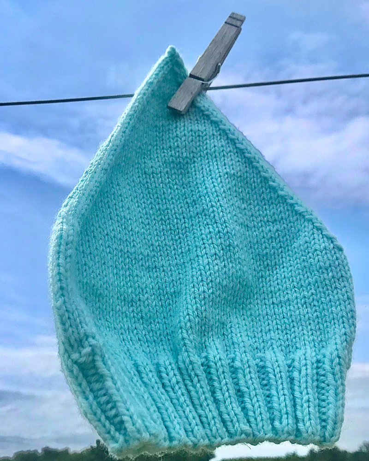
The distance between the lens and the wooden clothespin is 520 mm.
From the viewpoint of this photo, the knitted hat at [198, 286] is 484 mm away.
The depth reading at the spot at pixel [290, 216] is 500 mm.
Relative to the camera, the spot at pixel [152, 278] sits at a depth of 488 mm.
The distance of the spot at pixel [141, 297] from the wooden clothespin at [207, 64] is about 157 mm.
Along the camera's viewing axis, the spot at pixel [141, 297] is 479 mm out.
